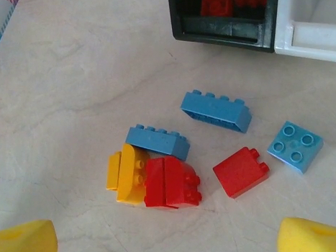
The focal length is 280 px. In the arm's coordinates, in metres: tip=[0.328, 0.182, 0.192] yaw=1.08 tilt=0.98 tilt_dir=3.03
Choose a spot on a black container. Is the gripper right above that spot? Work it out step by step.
Black container: at (222, 21)
Spot straight below the gripper: (271, 244)
Offset right in the image ≈ -0.001 m
Offset up in the image ≈ 0.195 m
Image right, in the arm's axes = (cos(yaw), sin(yaw)) = (cos(1.08), sin(1.08)) = (0.471, 0.882)
Image up, in the arm's axes = (-sin(yaw), cos(yaw)) = (-0.882, 0.471)
Move = offset right × image right + offset up × image up = -0.001 × (0.471, 0.882) + 0.195 × (-0.882, 0.471) = (-0.172, 0.091) m
Goal = tip + move = (0.328, 0.182) + (-0.172, 0.091) = (0.156, 0.273) m
Length of the move = √((-0.172)² + 0.091²) = 0.195 m
Lined up (within 0.02 m)? 0.195 ≥ 0.02, so no
